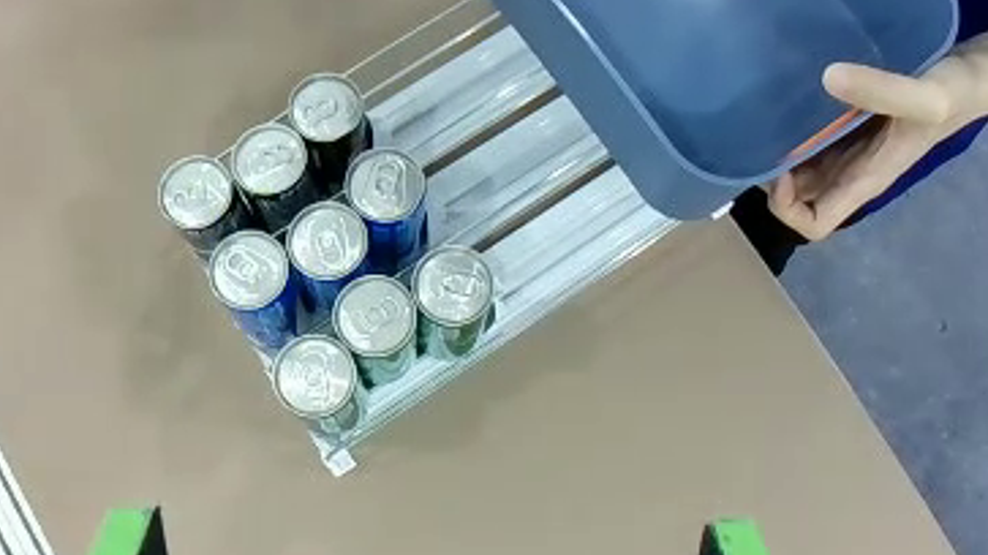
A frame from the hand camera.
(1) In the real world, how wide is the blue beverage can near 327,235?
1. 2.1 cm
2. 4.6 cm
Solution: 2.
